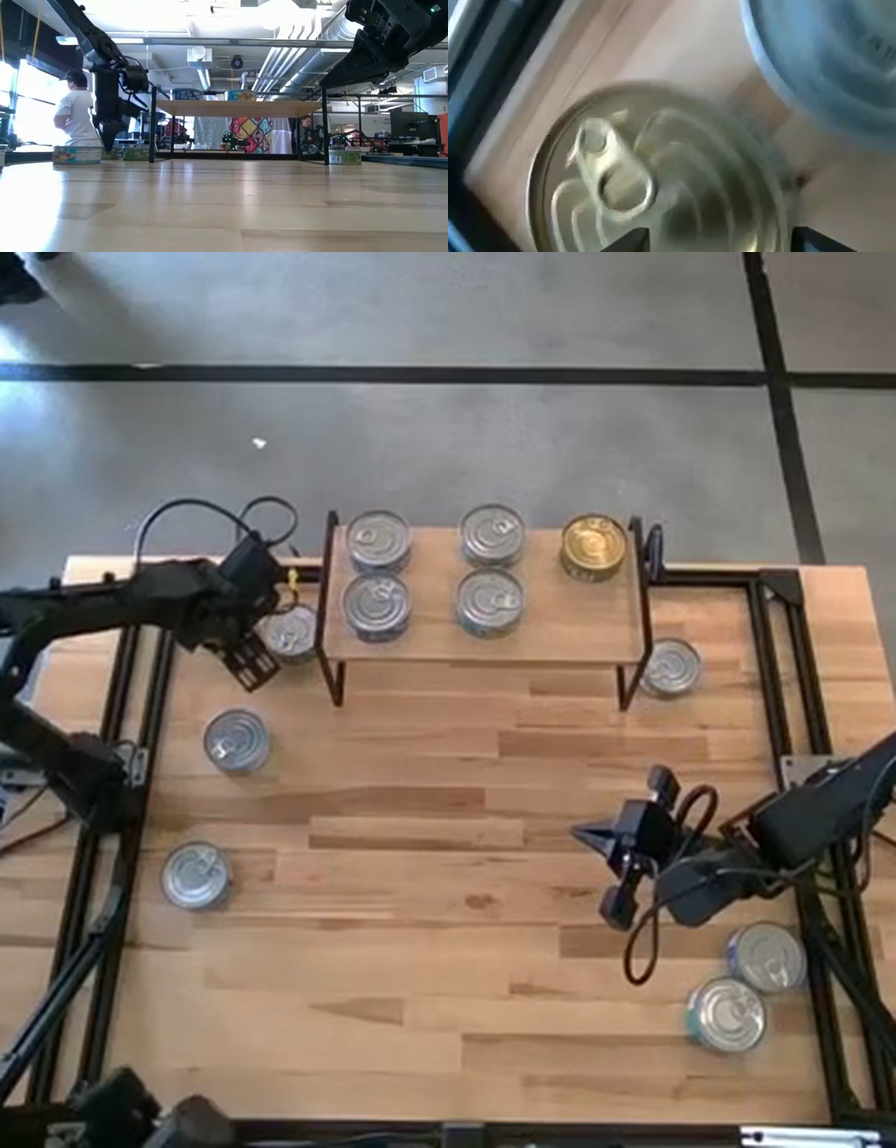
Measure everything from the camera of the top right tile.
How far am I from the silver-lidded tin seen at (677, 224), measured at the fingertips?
0.6 in from the fingertips.

